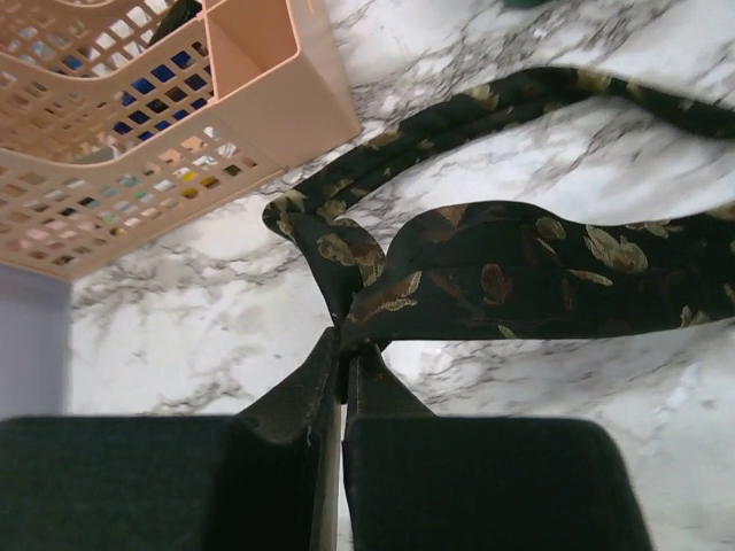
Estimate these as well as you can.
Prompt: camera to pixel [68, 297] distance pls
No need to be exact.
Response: 43 cm.

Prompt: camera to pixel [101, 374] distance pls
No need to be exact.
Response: 39 cm.

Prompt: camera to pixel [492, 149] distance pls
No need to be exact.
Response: 30 cm.

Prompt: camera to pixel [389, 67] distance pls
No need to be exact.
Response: 35 cm.

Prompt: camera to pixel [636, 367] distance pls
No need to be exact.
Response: 24 cm.

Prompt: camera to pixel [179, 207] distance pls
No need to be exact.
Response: 37 cm.

